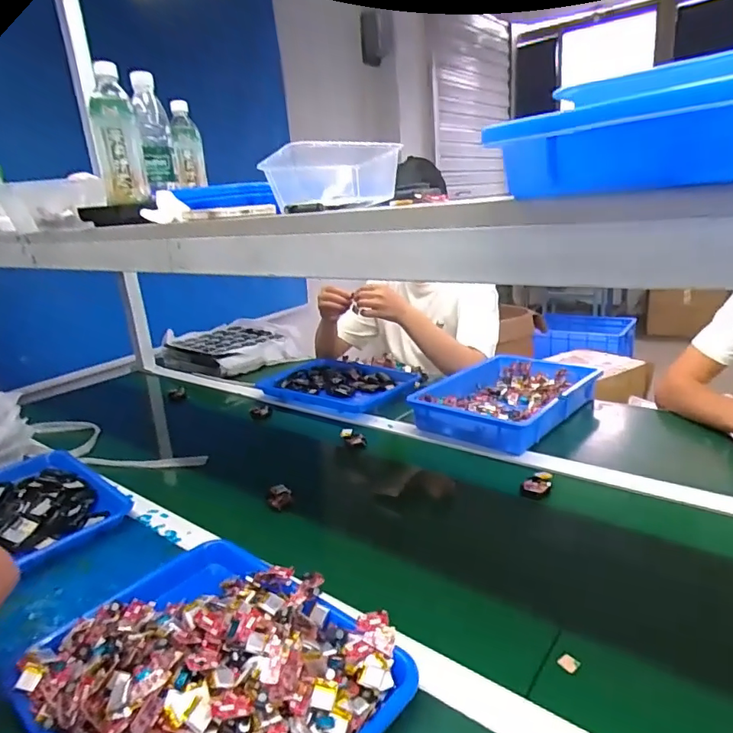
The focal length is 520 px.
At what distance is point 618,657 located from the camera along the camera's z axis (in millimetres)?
485

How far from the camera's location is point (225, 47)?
181.1 centimetres

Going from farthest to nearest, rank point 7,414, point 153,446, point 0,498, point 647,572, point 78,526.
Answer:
point 153,446 > point 647,572 > point 7,414 > point 0,498 > point 78,526

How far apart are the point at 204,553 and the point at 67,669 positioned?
0.578 feet

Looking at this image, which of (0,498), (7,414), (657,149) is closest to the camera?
(657,149)

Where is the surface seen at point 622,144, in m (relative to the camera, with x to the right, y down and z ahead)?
(0.138, -0.120, 0.281)

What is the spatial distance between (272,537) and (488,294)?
2.481ft

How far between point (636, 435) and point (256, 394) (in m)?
0.77

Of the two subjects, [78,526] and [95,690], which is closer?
[95,690]

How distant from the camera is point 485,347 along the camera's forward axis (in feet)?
4.04

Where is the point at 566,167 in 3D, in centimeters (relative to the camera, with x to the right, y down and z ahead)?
(11.4, -11.4, 29.7)

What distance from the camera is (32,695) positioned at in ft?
1.47

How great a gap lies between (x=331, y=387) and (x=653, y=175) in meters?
0.91

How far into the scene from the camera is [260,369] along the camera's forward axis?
1357 millimetres

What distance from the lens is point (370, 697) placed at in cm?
44.3

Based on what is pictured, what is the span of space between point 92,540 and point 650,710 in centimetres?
66.9

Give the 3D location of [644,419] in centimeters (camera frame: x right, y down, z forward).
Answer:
(51.6, 9.9, 96.6)

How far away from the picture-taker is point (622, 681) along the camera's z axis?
0.47 m

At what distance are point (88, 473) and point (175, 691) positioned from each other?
21.02 inches

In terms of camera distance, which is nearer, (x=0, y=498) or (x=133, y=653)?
(x=133, y=653)

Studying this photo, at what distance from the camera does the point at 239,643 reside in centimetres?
45.5

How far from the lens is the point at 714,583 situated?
3.453ft

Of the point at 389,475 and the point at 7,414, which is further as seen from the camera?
the point at 389,475
